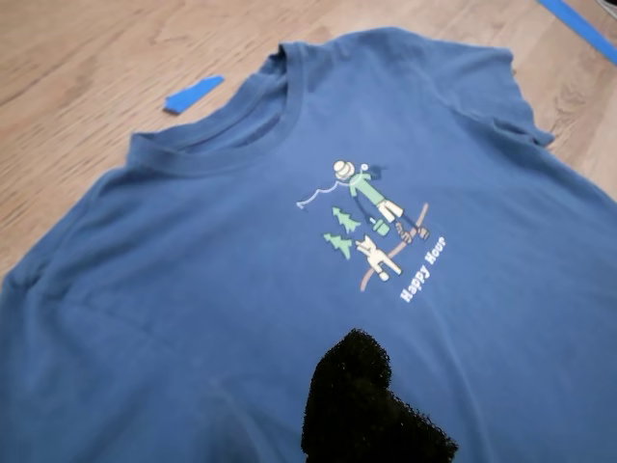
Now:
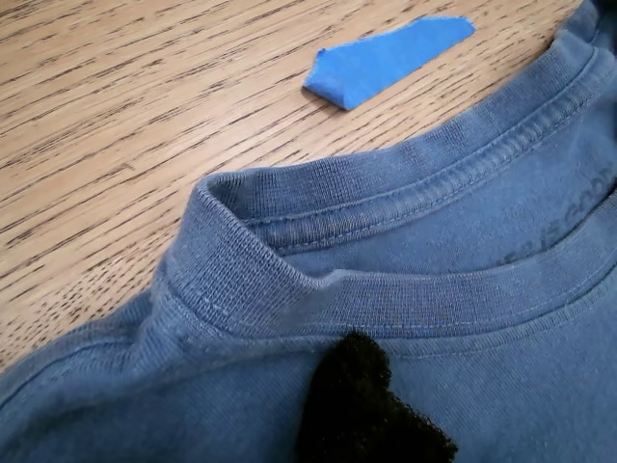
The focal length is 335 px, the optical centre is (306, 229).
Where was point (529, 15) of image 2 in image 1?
[247, 69]
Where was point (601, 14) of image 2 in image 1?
[276, 61]
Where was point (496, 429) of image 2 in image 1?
[238, 189]
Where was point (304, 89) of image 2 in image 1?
[163, 109]
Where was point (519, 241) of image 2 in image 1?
[244, 141]
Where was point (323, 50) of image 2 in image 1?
[168, 96]
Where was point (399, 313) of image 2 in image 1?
[203, 164]
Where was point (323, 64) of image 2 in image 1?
[168, 101]
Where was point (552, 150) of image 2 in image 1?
[254, 112]
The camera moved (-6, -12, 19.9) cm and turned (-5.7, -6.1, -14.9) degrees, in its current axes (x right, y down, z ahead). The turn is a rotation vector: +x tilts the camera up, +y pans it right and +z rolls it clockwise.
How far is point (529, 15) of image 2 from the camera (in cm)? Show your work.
Same point in image 1: (247, 69)
Lens distortion: small
Corrected for the turn = (247, 69) rotated by (5.7, 6.1, 14.9) degrees = (330, 22)
Parallax in x = 330 − 529 = -199 px
Pixels from centre = 330 − 306 = 24 px
Depth = (focal length × move right − pixels from centre × move ahead) / parallax = (335 × (-6) − 24 × 19.9) / (-199) = (-2010 − 477.6) / (-199) = -2487.6 / (-199) = 12.5 cm
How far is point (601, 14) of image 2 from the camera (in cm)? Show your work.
Same point in image 1: (276, 61)
Lens distortion: small
Corrected for the turn = (276, 61) rotated by (5.7, 6.1, 14.9) degrees = (362, 19)
Parallax in x = 362 − 601 = -239 px
Pixels from centre = 362 − 306 = 56 px
Depth = (focal length × move right − pixels from centre × move ahead) / parallax = (335 × (-6) − 56 × 19.9) / (-239) = (-2010 − 1114.4) / (-239) = -3124.4 / (-239) = 13.1 cm
